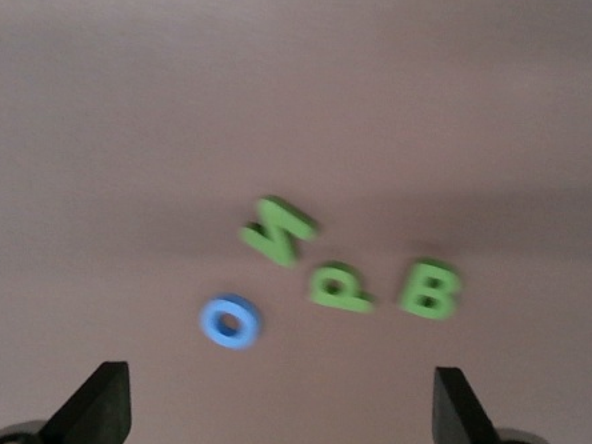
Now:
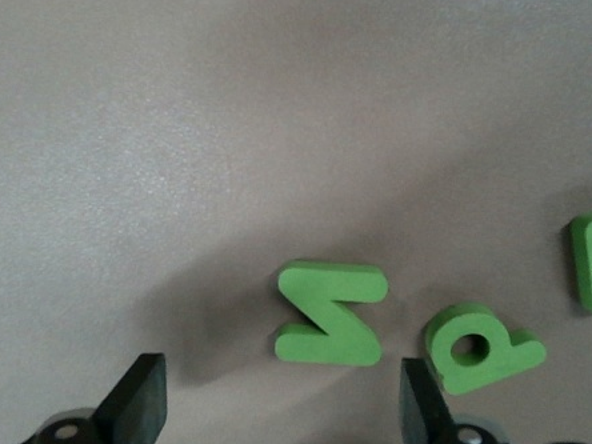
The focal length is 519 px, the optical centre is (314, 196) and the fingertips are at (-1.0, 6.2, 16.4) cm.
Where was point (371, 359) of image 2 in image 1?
[285, 263]
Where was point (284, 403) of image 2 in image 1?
[227, 256]
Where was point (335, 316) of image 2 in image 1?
[278, 234]
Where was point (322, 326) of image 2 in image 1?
[270, 235]
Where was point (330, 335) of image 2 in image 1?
[272, 242]
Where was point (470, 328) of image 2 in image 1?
[338, 277]
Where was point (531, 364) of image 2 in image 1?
[358, 310]
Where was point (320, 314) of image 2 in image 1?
[272, 229]
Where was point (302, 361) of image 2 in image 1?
[251, 245]
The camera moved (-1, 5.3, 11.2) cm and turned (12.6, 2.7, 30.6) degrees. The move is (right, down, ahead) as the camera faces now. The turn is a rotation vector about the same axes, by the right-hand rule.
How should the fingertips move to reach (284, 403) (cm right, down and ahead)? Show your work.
Match in image 1: (227, 256)
Lens distortion: small
With the camera's turn undone = (227, 256) rotated by (-12.6, -2.7, -30.6) degrees = (274, 418)
Shift in y = 418 - 403 = 15 px
Pixels from centre = 418 - 196 = 222 px
Depth = (focal length × move down - pixels from centre × move ahead) / shift = (519 × 5.3 - 222 × 11.2) / 15 = (2750.7 - 2486.4) / 15 = 264.3 / 15 = 17.6 cm
Right of the camera = (x - centre x) × depth / focal length = (284 - 314) × 17.6 / 519 = -1.0 cm
Down from the camera = (y - centre y) × depth / focal length = (403 - 196) × 17.6 / 519 = 7.0 cm
Offset = (right, down, depth) - fingertips = (-1.0, 7.0, 17.6) - (-1.0, 6.2, 16.4) = (0.0, 0.8, 1.2) cm
If I closed now, would that point be between the fingertips? maybe
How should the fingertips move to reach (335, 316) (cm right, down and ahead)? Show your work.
Match in image 1: (278, 234)
Lens distortion: small
With the camera's turn undone = (278, 234) rotated by (-12.6, -2.7, -30.6) degrees = (309, 368)
Shift in y = 368 - 316 = 52 px
Pixels from centre = 368 - 196 = 172 px
Depth = (focal length × move down - pixels from centre × move ahead) / shift = (519 × 5.3 - 172 × 11.2) / 52 = (2750.7 - 1926.4) / 52 = 824.3 / 52 = 15.9 cm
Right of the camera = (x - centre x) × depth / focal length = (335 - 314) × 15.9 / 519 = 0.6 cm
Down from the camera = (y - centre y) × depth / focal length = (316 - 196) × 15.9 / 519 = 3.7 cm
Offset = (right, down, depth) - fingertips = (0.6, 3.7, 15.9) - (-1.0, 6.2, 16.4) = (1.6, -2.5, -0.5) cm
If I closed now, would that point be between the fingertips? no
